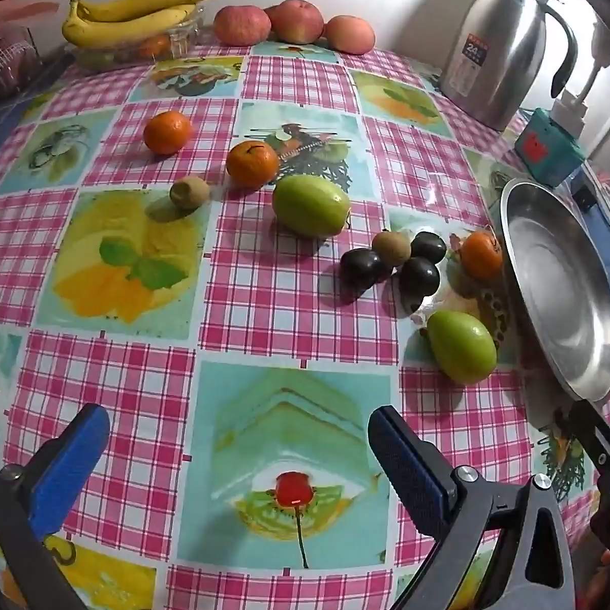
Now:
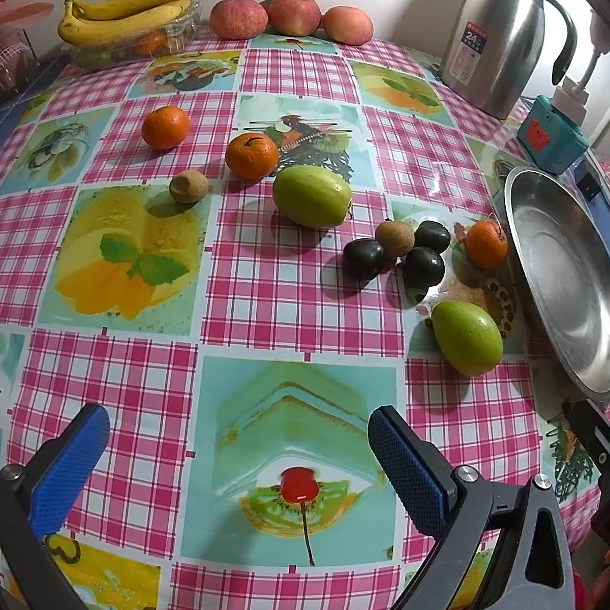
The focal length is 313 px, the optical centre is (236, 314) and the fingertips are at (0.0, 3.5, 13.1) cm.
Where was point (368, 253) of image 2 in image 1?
[365, 262]
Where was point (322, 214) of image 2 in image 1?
[320, 224]
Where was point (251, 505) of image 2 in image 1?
[246, 509]
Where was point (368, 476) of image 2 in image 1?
[361, 481]
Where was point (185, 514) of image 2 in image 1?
[181, 517]
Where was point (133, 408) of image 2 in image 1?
[130, 412]
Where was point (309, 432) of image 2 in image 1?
[304, 438]
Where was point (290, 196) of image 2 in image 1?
[289, 205]
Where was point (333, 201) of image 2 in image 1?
[332, 211]
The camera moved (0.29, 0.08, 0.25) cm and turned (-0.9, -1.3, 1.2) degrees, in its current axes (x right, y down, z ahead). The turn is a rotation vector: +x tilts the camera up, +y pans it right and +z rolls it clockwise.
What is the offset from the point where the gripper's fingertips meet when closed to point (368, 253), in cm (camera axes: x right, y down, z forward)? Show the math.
Match in image 1: (365, 262)
Lens distortion: small
Corrected for the turn = (365, 262) rotated by (0.9, 1.3, -1.2) degrees = (373, 254)
Parallax in x = 373 − 368 = 5 px, too small to triangulate
Estimated depth ≈ 17.1 cm
Right of the camera ≈ 7.9 cm
Down from the camera ≈ -3.6 cm
Offset = (right, down, depth) − fingertips = (7.9, -3.6, 17.1) − (0.0, 3.5, 13.1) = (7.9, -7.1, 4.0) cm
If I closed now, would that point be between the fingertips? no
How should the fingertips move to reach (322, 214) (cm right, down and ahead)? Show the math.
Match in image 1: (320, 224)
Lens distortion: small
Corrected for the turn = (320, 224) rotated by (0.9, 1.3, -1.2) degrees = (326, 216)
Parallax in x = 326 − 322 = 4 px, too small to triangulate
Estimated depth ≈ 17.4 cm
Right of the camera ≈ 5.1 cm
Down from the camera ≈ -5.9 cm
Offset = (right, down, depth) − fingertips = (5.1, -5.9, 17.4) − (0.0, 3.5, 13.1) = (5.1, -9.4, 4.3) cm
If I closed now, would that point be between the fingertips? no
